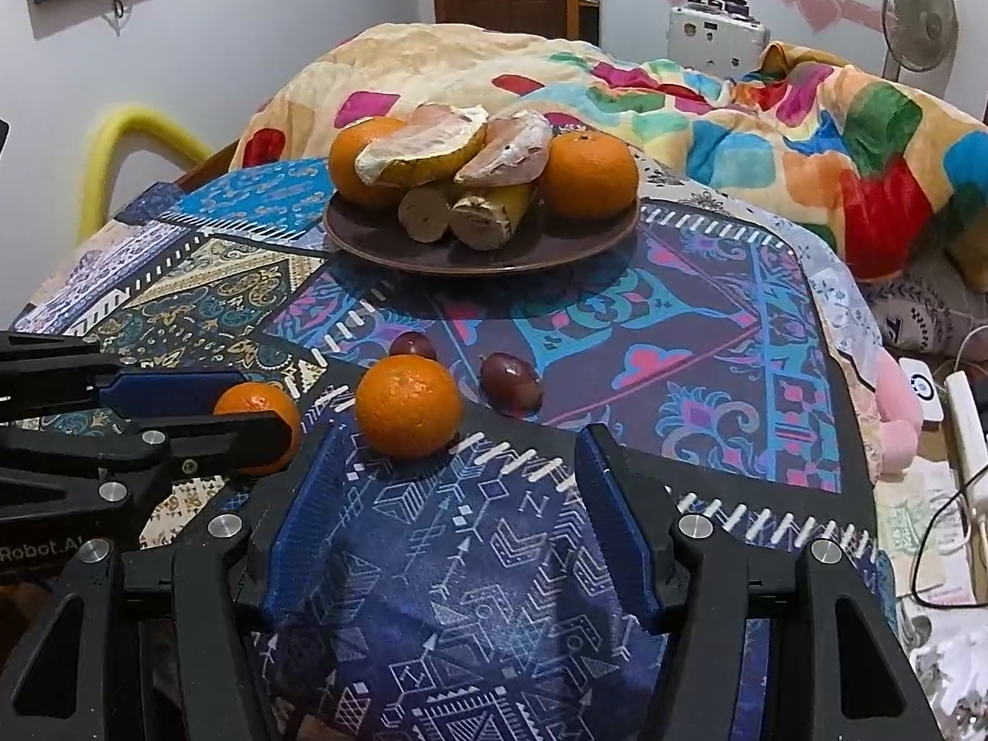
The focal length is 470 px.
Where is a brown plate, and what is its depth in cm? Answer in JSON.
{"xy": [544, 241], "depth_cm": 26.1}
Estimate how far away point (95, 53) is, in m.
0.84
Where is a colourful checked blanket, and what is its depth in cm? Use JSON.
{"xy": [837, 159], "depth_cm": 43.2}
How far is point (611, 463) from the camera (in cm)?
9.6
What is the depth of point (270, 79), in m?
1.53
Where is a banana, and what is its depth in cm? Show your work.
Pixel: (484, 218)
Edges: (450, 226), (525, 213)
Size in pixels = sqrt((525 - 450)^2 + (226 - 213)^2) = 76 px
Real size ≈ 4.0 cm
Distance = focal length * real size / size in pixels = 470 * 4.0 / 76 = 24.7 cm
